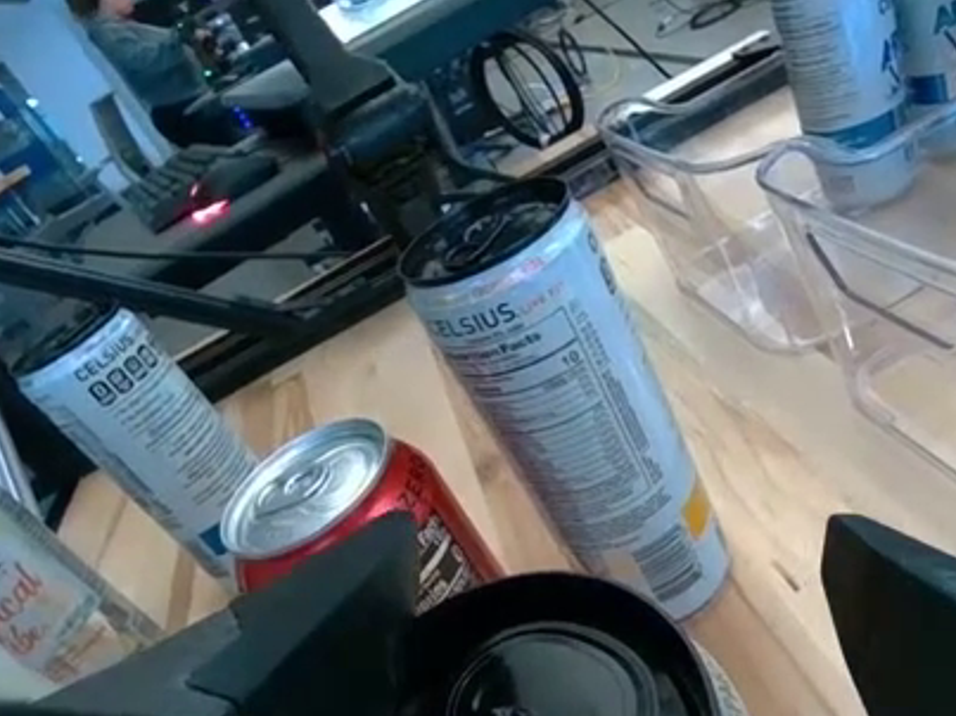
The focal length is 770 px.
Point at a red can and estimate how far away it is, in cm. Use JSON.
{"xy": [345, 475], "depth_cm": 21.6}
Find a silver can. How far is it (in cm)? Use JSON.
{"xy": [515, 297], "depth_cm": 20.4}
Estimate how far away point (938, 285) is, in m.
0.205
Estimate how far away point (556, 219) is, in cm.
20.9
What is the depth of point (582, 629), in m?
0.131
